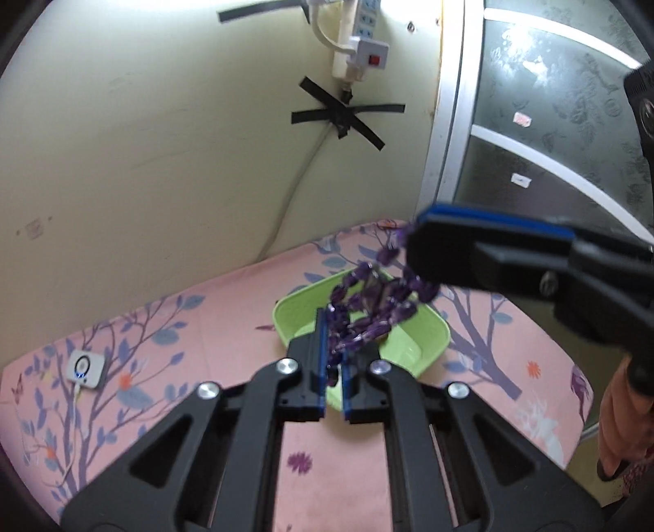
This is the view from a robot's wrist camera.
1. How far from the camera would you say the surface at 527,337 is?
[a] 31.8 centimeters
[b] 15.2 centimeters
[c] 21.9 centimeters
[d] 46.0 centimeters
a
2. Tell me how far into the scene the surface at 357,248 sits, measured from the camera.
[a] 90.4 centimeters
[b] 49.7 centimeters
b
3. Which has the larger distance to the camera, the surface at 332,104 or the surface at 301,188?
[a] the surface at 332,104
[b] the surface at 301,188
b
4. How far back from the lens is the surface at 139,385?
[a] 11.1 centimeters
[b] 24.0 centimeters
b
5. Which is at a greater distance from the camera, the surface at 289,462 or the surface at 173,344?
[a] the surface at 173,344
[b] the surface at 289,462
a
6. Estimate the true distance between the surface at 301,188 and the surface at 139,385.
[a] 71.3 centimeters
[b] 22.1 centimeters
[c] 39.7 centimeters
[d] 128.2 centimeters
c
